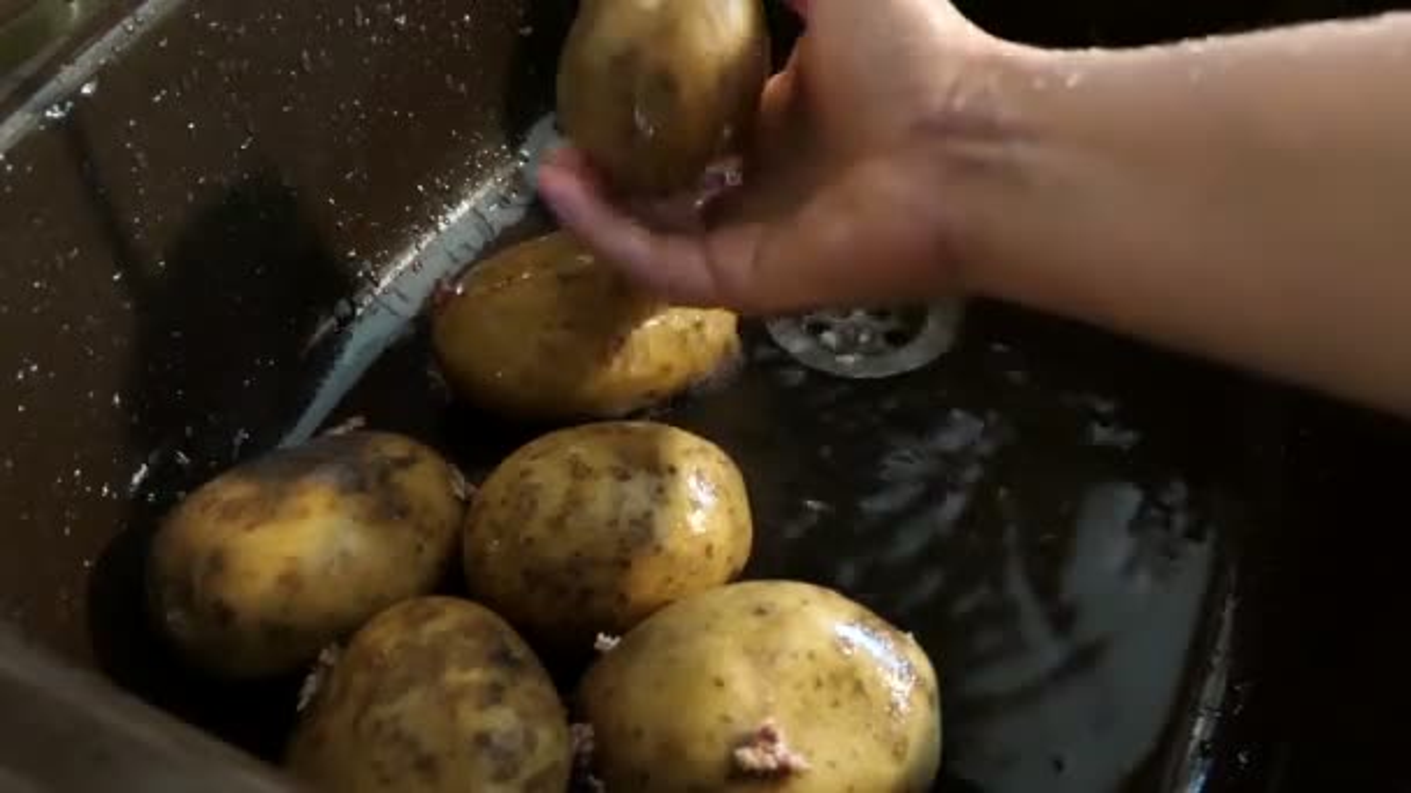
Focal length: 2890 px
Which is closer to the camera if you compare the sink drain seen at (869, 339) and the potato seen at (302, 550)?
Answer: It looks like the potato is nearer.
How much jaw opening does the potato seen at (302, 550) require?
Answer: Close to 5.8 centimeters.
